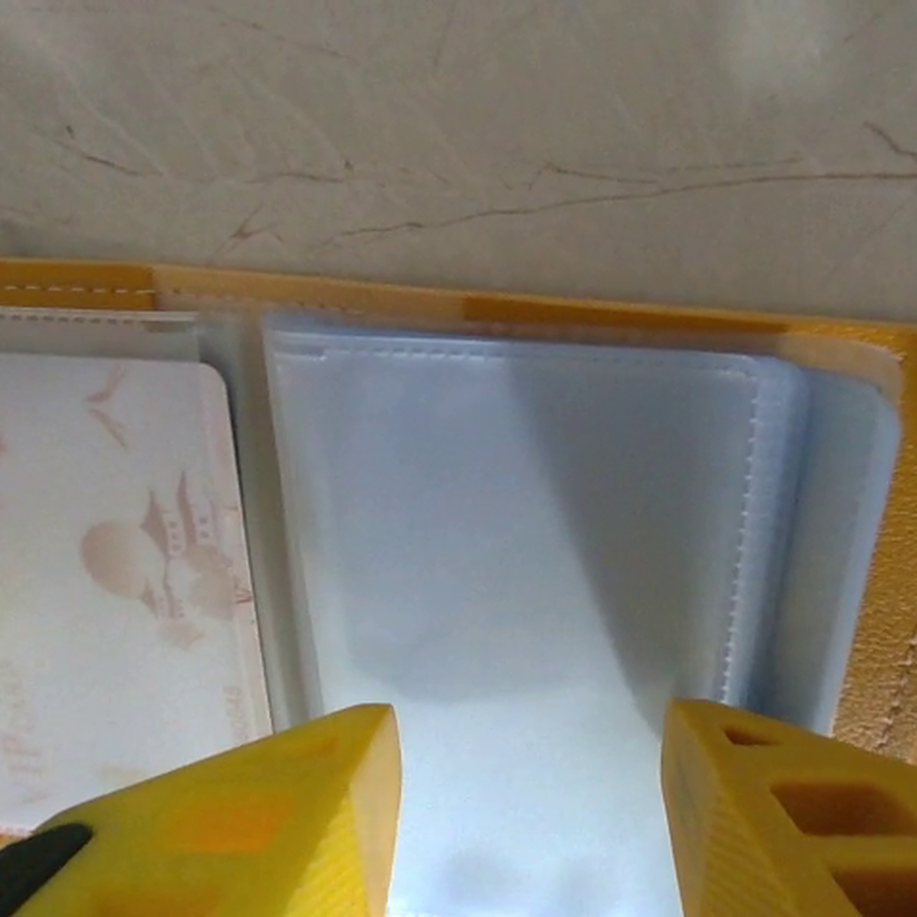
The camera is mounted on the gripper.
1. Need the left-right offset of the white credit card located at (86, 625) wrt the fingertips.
left 0.068 m
